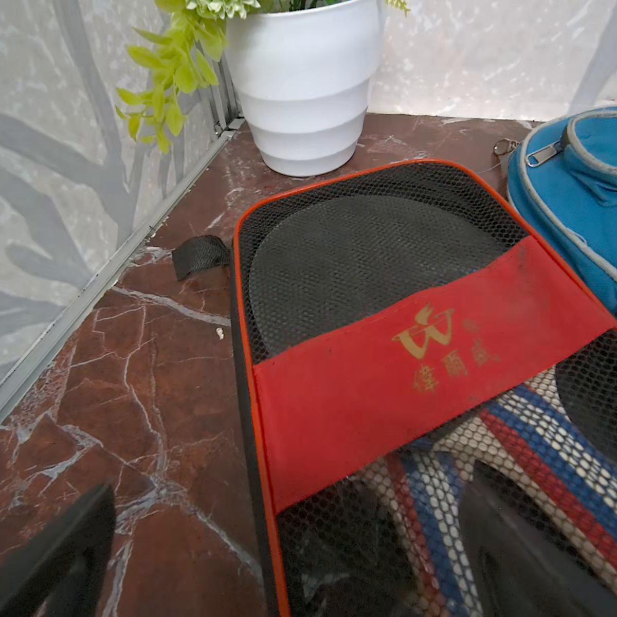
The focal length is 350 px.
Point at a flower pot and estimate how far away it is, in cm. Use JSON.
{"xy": [303, 58], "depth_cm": 22.6}
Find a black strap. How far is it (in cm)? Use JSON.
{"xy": [203, 253], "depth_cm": 23.4}
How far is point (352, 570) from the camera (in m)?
0.120
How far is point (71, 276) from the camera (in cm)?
31.2
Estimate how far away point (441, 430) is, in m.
0.138
